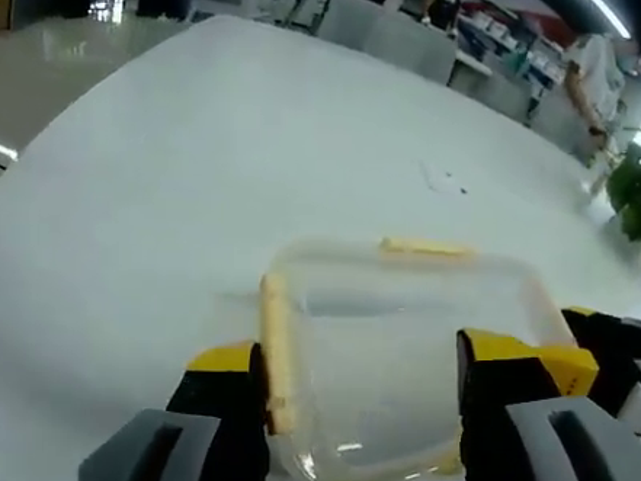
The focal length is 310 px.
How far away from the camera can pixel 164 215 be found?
0.206 m

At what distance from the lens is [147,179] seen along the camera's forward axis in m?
0.220

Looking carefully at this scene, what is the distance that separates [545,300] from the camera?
0.529 ft

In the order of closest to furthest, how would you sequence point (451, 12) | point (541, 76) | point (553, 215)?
point (553, 215) → point (451, 12) → point (541, 76)

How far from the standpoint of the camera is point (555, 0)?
2.735 meters

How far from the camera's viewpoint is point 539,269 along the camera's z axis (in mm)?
302

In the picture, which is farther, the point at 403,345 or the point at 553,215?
the point at 553,215

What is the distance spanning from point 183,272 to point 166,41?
1.596ft

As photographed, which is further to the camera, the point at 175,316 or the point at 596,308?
the point at 596,308

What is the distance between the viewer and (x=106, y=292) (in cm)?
15.4

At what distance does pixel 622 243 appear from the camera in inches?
19.80

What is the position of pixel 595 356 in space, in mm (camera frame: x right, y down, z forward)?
(158, 79, 120)

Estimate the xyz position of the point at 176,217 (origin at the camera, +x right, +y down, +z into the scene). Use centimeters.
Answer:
(-10.6, -1.4, 20.9)

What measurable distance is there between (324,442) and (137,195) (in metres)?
0.209

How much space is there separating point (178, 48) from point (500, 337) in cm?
57.5

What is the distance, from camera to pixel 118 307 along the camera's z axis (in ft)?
0.499

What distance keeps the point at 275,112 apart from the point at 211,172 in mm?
148
